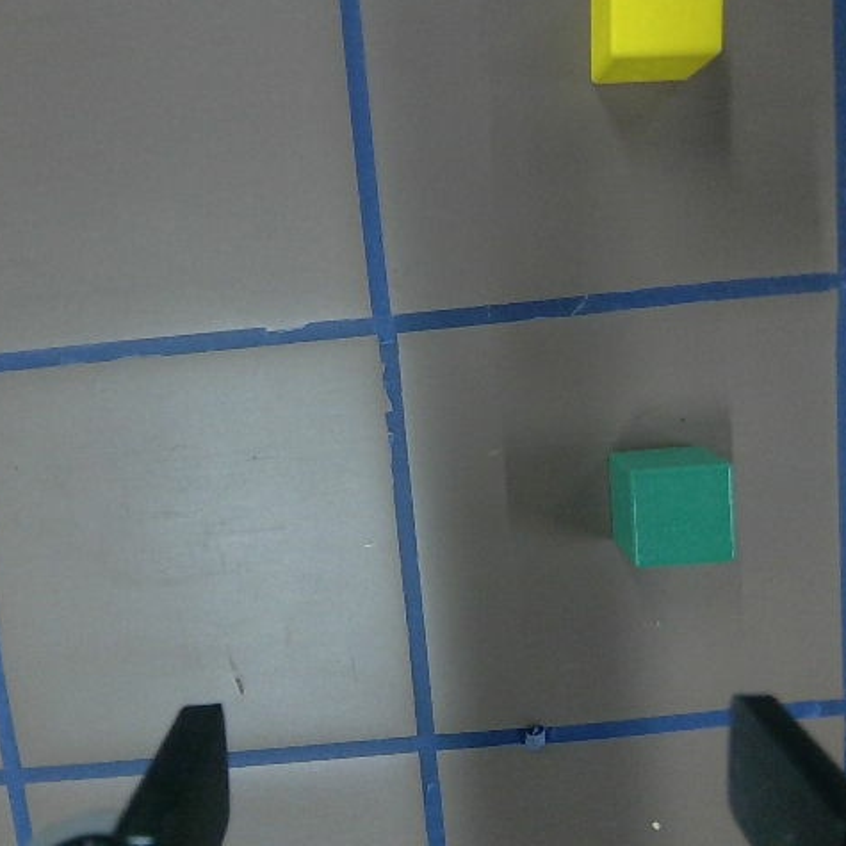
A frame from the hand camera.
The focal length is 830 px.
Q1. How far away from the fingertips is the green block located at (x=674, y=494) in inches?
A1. 10.4 inches

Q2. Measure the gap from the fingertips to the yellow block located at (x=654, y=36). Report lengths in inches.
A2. 12.7 inches

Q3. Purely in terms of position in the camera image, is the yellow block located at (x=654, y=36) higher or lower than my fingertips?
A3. higher

